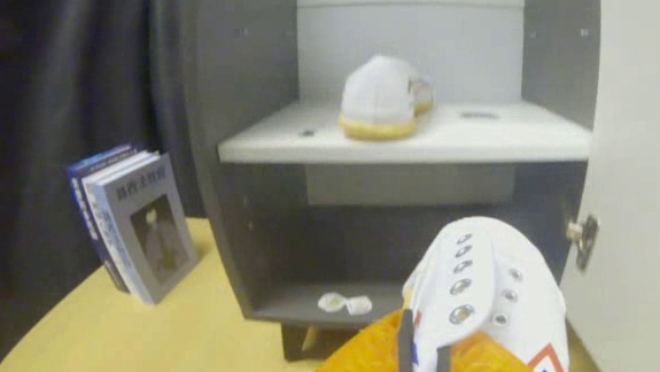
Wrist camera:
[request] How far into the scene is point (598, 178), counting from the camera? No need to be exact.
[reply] Roughly 26 cm.
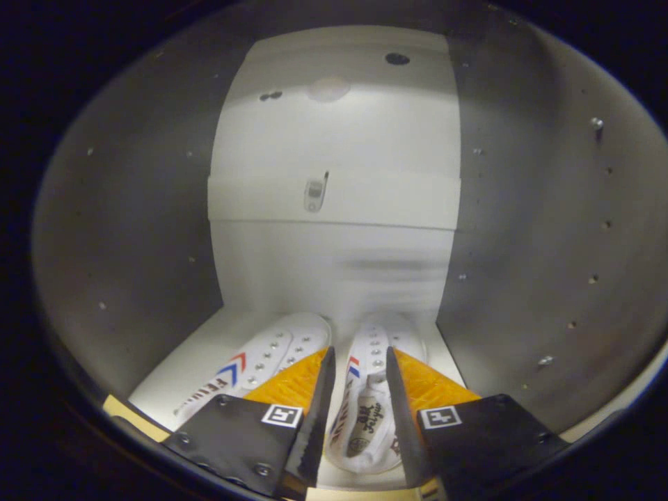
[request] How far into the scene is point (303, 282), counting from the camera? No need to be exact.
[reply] Roughly 31 cm.
